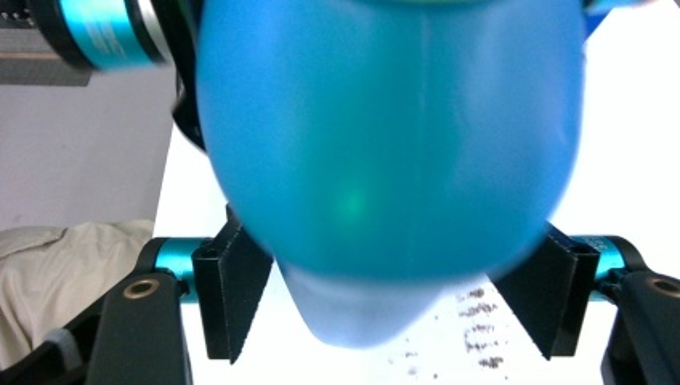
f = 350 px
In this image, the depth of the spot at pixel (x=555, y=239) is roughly 68 mm.
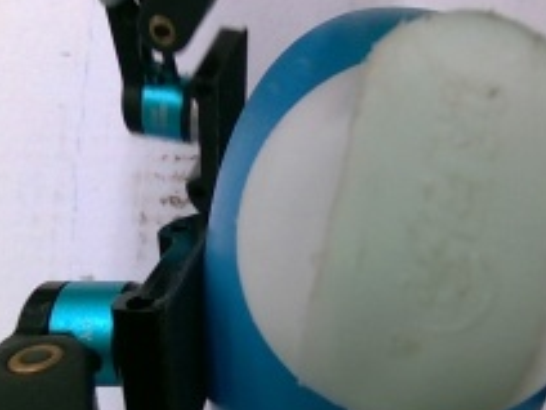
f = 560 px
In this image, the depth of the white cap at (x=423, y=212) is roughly 58 mm.
